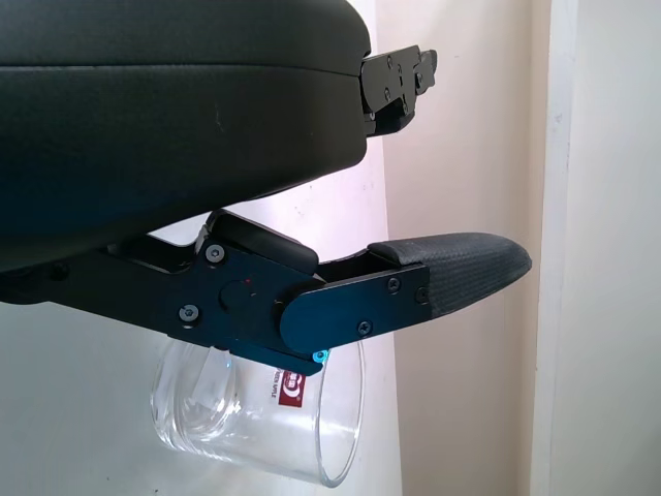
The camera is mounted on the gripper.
The distance from the camera to point (388, 159) is 22.9 in.
Weighing point (514, 206) against point (438, 444) for camera distance, the nearer is point (514, 206).
The distance from the camera to point (131, 402) is 6.2 in.
Relative to the camera, point (541, 415) sits at a depth of 20.3 in.
Point (507, 106) sits 20.9 in from the camera.
As the crow flies, point (438, 444) to point (388, 159) is 18.9 in.
Point (483, 45) has a depth from the camera of 20.7 in.
